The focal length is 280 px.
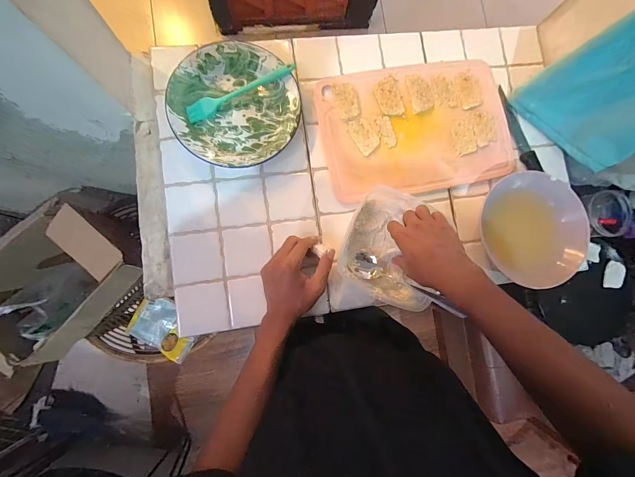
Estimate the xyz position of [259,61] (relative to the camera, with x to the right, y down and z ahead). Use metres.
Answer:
(-0.098, -0.301, 0.480)

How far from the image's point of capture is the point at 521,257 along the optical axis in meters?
0.473

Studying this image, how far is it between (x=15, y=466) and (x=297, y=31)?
7.262ft

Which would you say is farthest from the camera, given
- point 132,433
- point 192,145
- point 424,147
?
point 132,433

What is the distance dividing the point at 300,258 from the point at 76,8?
0.436 meters

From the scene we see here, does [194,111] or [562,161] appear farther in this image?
[562,161]

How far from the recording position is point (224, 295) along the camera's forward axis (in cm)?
46.5

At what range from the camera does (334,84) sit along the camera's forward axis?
1.654 ft

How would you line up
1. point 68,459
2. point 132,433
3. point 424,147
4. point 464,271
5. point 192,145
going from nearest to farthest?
point 464,271
point 192,145
point 424,147
point 68,459
point 132,433

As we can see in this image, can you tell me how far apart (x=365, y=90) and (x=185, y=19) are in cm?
172.6

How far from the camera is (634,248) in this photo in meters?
0.758

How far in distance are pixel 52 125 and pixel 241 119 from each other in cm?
32.4

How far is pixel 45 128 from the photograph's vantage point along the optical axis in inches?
18.68

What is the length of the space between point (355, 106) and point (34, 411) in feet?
5.623

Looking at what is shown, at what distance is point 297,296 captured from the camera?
417 millimetres

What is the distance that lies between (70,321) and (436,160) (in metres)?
0.894

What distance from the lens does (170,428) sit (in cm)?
132.6

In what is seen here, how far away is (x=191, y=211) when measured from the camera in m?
0.467

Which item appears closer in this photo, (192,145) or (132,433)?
(192,145)

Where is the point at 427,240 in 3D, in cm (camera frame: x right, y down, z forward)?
(14.8, 0.3, 38.0)

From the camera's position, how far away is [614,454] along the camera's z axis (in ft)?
0.827

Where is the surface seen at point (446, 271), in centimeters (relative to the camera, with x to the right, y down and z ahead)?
(16.2, 4.1, 35.3)

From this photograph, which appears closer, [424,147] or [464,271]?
[464,271]
